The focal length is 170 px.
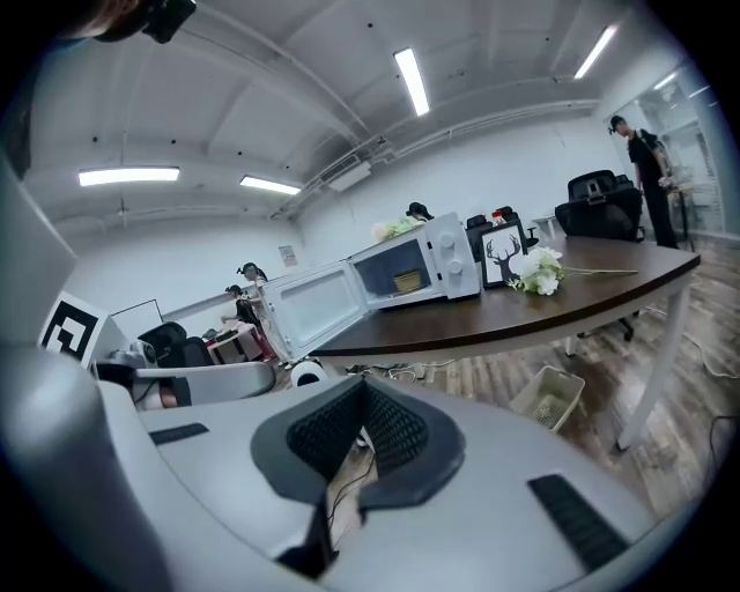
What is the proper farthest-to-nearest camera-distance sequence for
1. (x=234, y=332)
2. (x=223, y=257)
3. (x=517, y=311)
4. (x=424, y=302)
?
(x=223, y=257) → (x=234, y=332) → (x=424, y=302) → (x=517, y=311)

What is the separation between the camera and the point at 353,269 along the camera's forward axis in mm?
717

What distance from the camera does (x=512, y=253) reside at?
17.83 inches

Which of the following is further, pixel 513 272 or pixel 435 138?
pixel 435 138

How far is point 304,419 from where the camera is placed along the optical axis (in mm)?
64

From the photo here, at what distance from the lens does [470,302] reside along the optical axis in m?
0.47

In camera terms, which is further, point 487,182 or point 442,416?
point 487,182

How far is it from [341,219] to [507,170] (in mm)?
3867

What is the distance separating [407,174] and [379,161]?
705mm

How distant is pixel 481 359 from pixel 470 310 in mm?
1111

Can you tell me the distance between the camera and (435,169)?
9.984ft

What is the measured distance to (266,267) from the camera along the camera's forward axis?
12.964ft

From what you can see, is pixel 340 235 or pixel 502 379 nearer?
pixel 502 379

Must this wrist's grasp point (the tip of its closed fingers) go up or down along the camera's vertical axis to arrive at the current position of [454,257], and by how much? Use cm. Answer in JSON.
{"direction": "up", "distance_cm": 15.3}

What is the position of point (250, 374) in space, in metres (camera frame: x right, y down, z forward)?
(-0.102, 0.070, 0.124)

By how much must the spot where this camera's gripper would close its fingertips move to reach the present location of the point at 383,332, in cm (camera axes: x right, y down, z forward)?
(4.8, 6.8, 40.6)

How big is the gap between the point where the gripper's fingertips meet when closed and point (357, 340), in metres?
0.43

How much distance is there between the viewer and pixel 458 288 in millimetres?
492

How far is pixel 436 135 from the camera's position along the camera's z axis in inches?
99.34

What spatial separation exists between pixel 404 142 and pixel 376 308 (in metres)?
3.75

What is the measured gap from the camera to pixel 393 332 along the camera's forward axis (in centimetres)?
48.5

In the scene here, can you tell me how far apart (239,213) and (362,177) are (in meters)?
3.07

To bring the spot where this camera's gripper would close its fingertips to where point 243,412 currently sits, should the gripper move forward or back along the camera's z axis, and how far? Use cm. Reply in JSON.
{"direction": "back", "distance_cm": 4.9}

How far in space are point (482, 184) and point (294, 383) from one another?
4302mm

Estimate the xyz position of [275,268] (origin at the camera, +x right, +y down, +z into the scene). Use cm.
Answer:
(-240.0, -59.4, 415.2)

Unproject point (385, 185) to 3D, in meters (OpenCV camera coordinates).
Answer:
(0.364, -2.396, 3.572)

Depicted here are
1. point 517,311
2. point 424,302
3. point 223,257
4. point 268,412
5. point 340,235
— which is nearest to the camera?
point 268,412
